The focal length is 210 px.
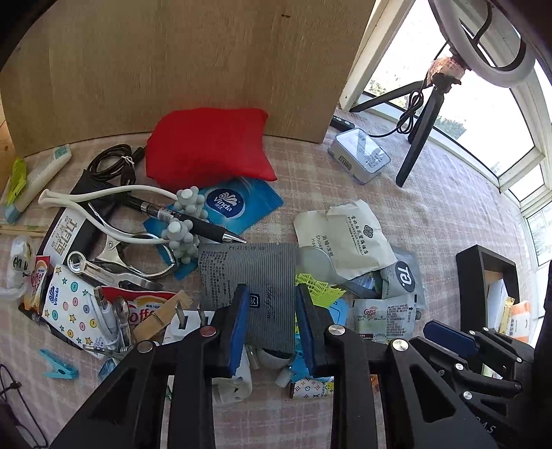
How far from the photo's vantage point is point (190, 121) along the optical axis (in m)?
0.180

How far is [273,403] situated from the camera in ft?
0.447

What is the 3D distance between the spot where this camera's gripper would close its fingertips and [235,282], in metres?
0.025

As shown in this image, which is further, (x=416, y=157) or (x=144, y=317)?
(x=416, y=157)

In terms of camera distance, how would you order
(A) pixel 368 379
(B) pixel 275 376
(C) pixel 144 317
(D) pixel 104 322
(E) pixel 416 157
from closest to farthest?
(A) pixel 368 379
(D) pixel 104 322
(C) pixel 144 317
(B) pixel 275 376
(E) pixel 416 157

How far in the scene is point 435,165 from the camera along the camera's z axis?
333 millimetres

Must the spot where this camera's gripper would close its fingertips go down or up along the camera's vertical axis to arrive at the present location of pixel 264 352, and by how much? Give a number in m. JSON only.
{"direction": "down", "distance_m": 0.049}

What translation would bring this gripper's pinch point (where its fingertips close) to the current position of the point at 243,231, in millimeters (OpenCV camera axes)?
(-26, -37, 59)

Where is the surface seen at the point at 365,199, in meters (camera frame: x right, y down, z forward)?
(0.112, -0.043, 0.238)

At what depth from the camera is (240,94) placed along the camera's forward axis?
192 millimetres

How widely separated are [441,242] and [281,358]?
0.932 feet

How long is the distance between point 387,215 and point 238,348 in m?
0.237

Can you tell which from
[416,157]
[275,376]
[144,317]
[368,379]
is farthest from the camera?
[416,157]

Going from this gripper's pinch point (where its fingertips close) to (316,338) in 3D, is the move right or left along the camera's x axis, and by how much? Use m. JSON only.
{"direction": "right", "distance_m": 0.017}

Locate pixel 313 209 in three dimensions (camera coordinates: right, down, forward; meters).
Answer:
(0.041, -0.026, 0.214)

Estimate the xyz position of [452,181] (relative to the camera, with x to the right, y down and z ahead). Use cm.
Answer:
(39.5, -11.6, 33.3)

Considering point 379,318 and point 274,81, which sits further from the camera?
point 274,81

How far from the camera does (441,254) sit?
239 mm

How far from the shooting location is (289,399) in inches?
5.50

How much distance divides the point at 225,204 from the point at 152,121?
0.484 feet

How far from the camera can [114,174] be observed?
0.168 meters

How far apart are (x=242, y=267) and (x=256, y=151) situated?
0.386 feet

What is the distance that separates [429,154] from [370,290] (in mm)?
367

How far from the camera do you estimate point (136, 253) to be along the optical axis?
0.521ft

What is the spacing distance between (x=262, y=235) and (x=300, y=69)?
0.583 ft

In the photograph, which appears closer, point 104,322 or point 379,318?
point 104,322

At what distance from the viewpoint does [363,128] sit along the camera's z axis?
304mm
